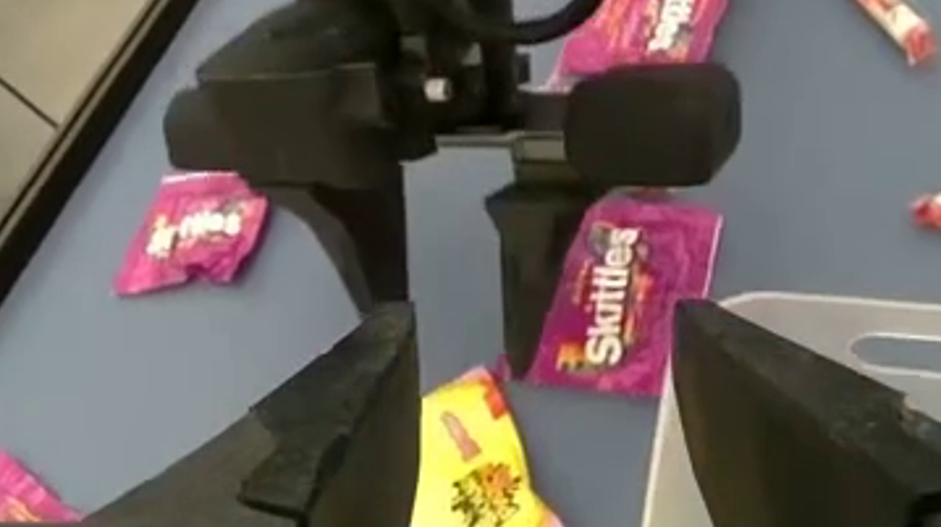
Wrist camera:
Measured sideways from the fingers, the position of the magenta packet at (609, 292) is 4.3 centimetres to the right.
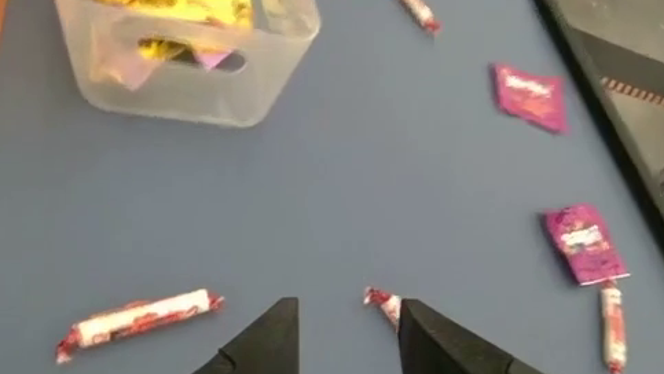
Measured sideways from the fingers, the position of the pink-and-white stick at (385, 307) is 3.6 centimetres to the right.
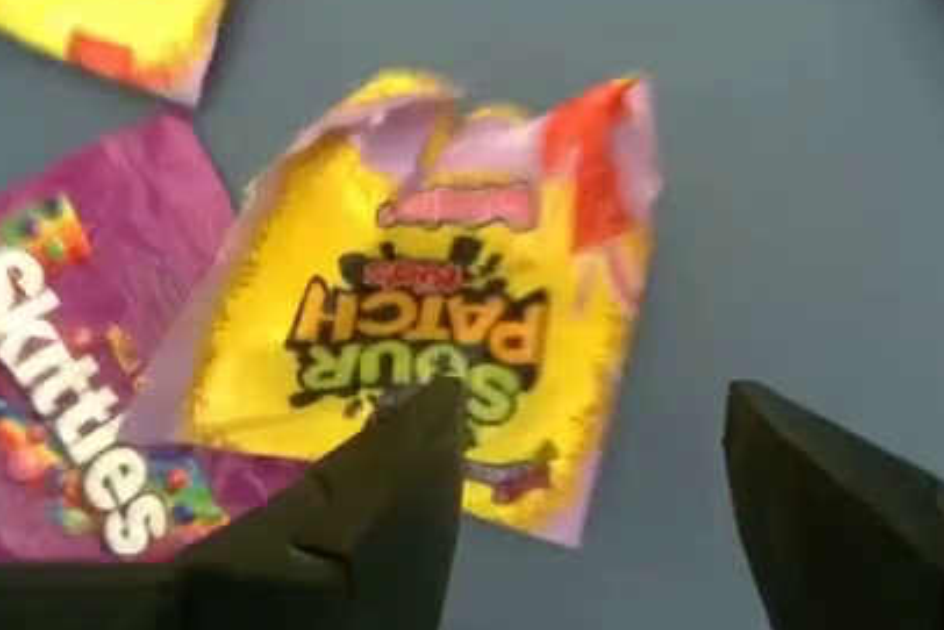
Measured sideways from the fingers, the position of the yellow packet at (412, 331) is 2.8 centimetres to the left.
